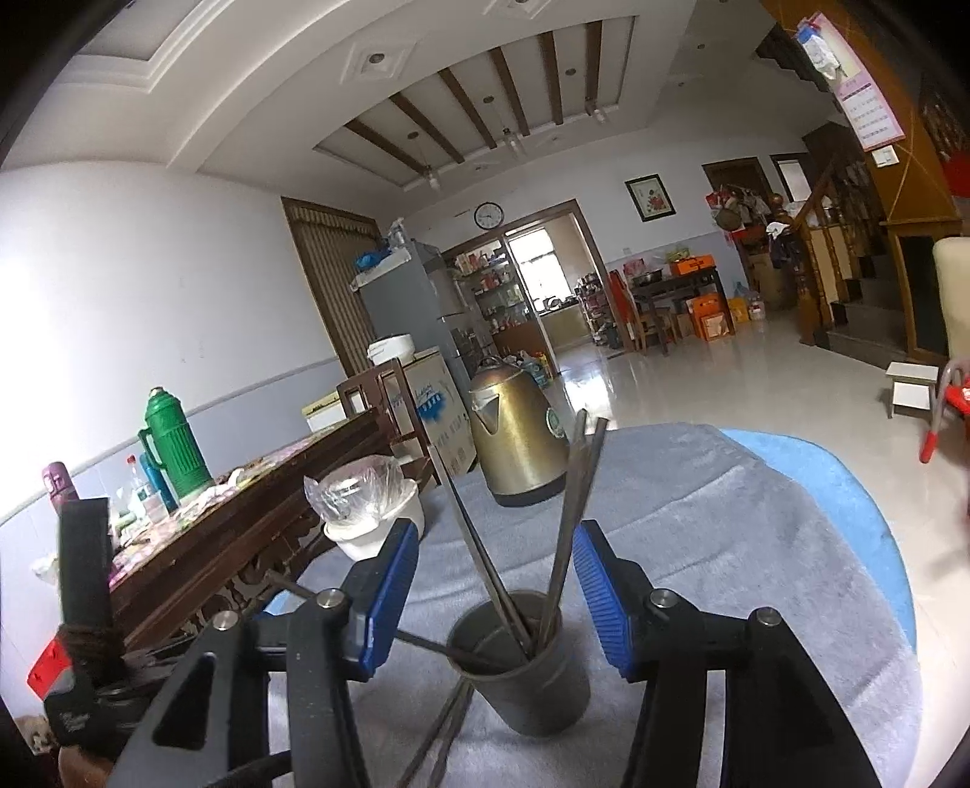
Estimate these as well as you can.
Prompt: Would the brass-coloured kettle take up less of the picture if it were relocated to the metal cup's position? Return JSON.
Response: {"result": "no"}

Prompt: If this were one lens of a stereo pair, which would show the larger disparity between left and right images: the brass-coloured kettle or the metal cup? Return JSON.
Response: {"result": "the metal cup"}

